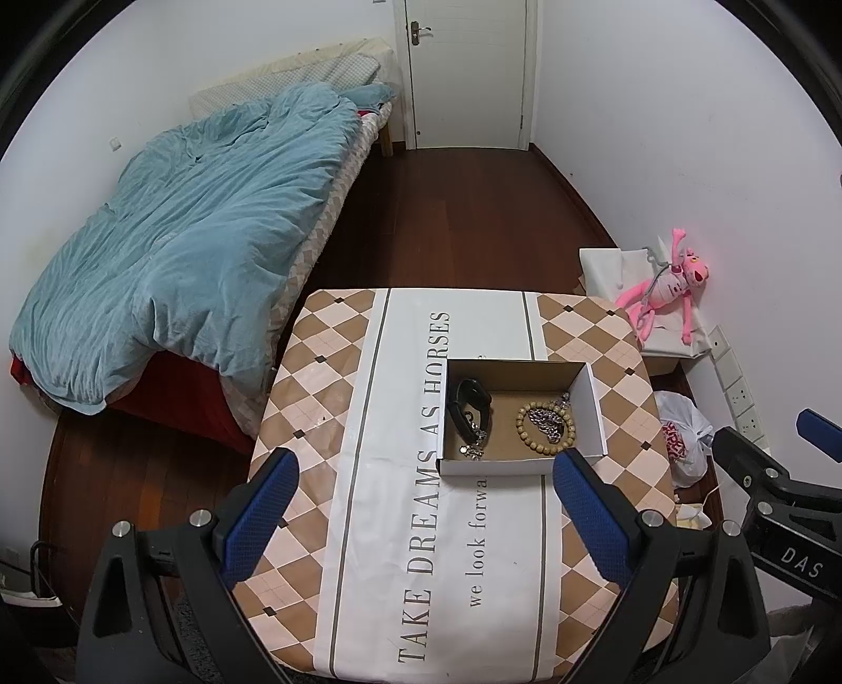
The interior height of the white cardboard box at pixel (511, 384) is 69 mm.
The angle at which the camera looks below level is 52°.
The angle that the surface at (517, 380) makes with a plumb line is 2°.
